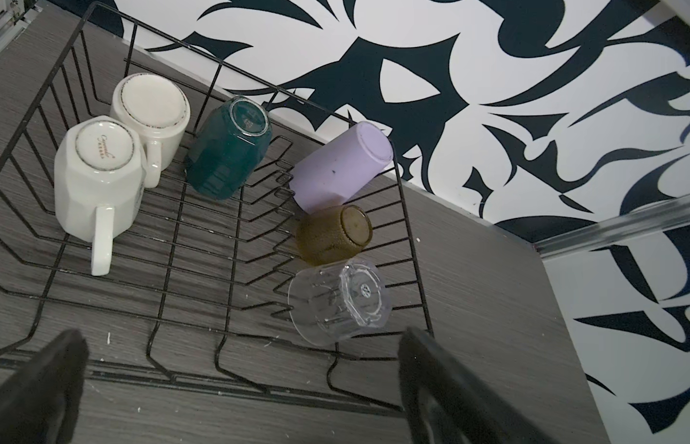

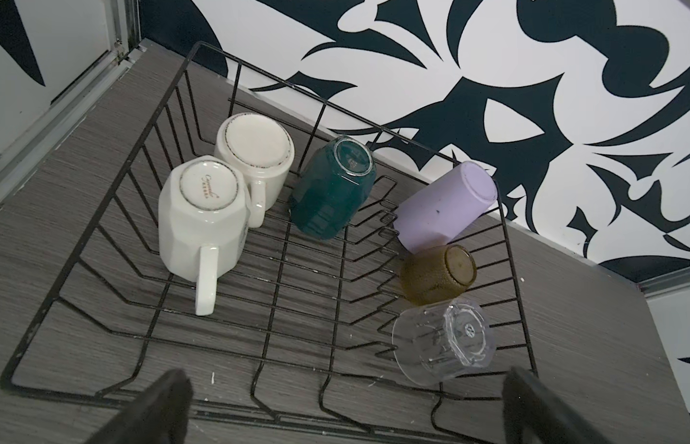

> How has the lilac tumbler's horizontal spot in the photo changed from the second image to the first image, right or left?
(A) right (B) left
B
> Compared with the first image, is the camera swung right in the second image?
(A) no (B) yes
A
